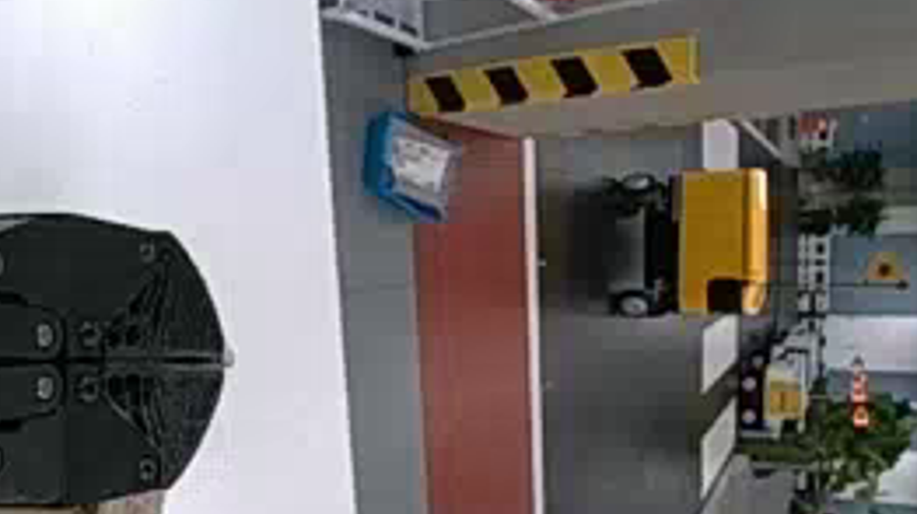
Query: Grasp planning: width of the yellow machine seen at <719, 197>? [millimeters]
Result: about 425 mm
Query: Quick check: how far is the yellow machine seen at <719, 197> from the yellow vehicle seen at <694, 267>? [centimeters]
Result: about 36.3 cm
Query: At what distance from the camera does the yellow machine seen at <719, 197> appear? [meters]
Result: about 3.756 m
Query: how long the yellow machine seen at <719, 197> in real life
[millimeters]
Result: about 678 mm
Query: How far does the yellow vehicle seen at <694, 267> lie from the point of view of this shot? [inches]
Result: about 149.8 in
